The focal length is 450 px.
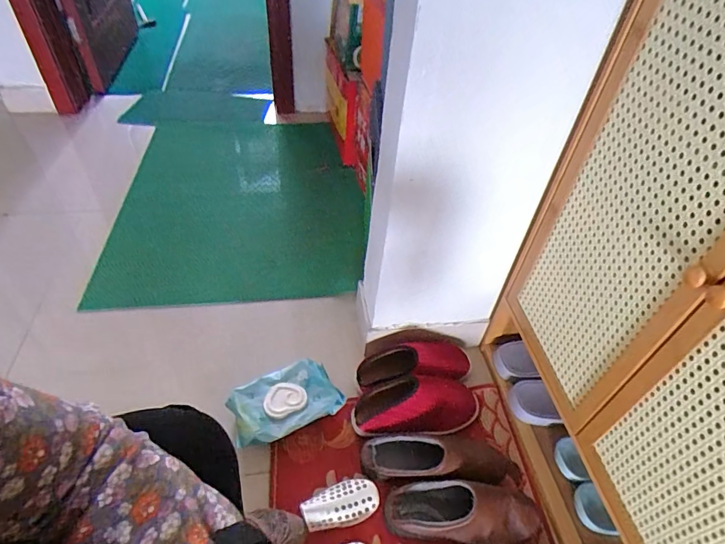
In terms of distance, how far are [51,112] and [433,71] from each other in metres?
1.58

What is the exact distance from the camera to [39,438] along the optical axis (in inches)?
9.91

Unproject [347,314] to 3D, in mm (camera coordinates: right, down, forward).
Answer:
(-37, 102, 1072)

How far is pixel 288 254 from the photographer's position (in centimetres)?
138.5

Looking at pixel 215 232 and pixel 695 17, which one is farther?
pixel 215 232

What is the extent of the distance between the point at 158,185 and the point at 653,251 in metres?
1.27

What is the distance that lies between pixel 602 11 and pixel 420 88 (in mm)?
283

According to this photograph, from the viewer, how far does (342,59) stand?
49.18 inches

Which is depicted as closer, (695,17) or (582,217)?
(695,17)

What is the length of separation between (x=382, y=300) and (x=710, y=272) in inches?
21.55

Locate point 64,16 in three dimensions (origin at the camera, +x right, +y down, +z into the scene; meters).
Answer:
(-0.977, -0.838, 1.467)

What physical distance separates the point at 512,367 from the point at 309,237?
0.72m

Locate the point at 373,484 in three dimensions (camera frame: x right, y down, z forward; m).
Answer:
(0.020, 0.364, 0.766)

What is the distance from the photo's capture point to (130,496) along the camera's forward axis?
0.899ft

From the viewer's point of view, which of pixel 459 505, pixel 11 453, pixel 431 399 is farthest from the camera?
pixel 431 399

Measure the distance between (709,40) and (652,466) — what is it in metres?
0.50

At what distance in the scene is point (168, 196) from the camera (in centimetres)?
132.7

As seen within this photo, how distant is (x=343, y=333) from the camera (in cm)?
109.0

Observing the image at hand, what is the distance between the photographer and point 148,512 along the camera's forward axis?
274 mm

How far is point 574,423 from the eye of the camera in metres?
0.70

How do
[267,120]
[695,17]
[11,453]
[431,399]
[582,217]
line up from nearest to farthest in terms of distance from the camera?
1. [11,453]
2. [695,17]
3. [582,217]
4. [431,399]
5. [267,120]

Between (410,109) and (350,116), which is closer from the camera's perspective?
(410,109)

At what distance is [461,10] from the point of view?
0.51m
